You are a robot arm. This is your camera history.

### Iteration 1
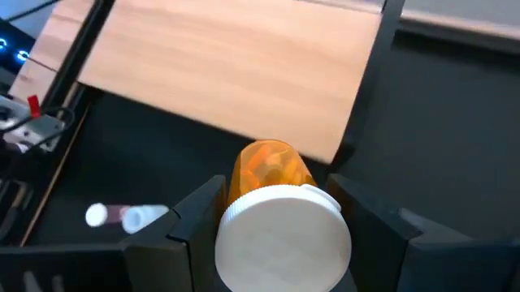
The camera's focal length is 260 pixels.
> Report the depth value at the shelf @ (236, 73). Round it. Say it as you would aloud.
Thirteen inches.

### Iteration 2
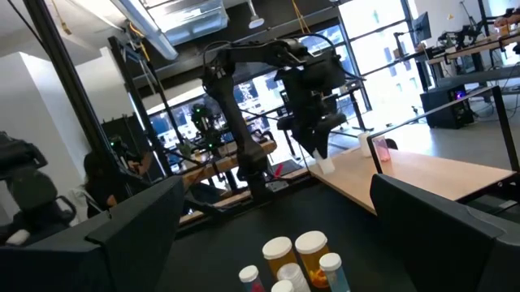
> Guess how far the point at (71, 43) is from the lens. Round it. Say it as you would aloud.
One hundred twenty-nine inches.
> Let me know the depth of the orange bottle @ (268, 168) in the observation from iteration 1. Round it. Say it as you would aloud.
Five inches.
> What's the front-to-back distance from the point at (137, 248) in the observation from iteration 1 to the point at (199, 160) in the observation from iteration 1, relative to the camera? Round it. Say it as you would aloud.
Thirteen inches.
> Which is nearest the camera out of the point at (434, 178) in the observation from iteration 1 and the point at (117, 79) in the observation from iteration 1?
The point at (434, 178) in the observation from iteration 1.
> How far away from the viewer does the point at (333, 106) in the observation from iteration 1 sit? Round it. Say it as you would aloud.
Twelve inches.
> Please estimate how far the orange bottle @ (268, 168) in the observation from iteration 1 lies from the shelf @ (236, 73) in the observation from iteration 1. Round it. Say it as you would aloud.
Ten inches.
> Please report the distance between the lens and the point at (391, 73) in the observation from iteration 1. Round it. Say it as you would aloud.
Thirteen inches.
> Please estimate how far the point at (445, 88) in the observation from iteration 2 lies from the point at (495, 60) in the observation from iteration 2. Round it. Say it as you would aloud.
Eighteen inches.
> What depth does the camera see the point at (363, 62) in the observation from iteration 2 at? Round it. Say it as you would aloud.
One hundred forty-nine inches.
